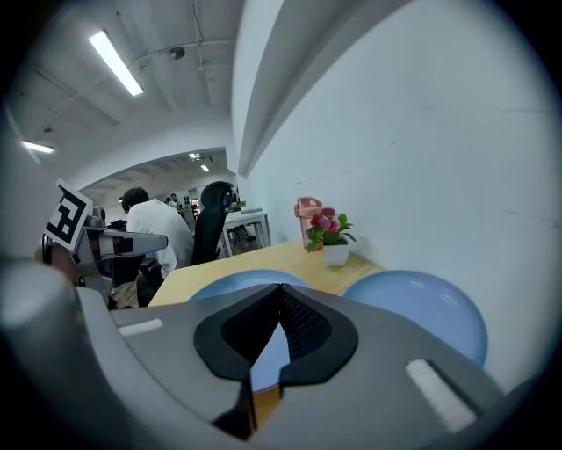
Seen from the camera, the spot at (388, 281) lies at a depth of 205 mm.
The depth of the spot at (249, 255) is 474 mm.
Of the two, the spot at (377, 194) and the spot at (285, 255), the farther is the spot at (285, 255).
